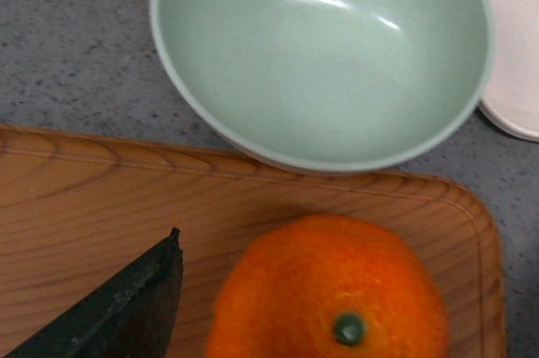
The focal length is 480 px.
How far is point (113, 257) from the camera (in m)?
0.18
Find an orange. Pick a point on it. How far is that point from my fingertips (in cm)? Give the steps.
Where the fingertips would meet: at (382, 256), depth: about 10.2 cm
Orange: at (327, 341), depth: about 12.2 cm
Ahead = object depth - fingertip depth = 12.2 - 10.2 = 2.0 cm
Right of the fingertips: about -1.2 cm
Down from the fingertips: about 2.6 cm
Straight-line distance = sqrt(ahead^2 + right^2 + down^2) = sqrt(2.0^2 + (-1.2)^2 + 2.6^2) = 3.5 cm
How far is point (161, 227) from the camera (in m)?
0.19
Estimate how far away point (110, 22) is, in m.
0.23
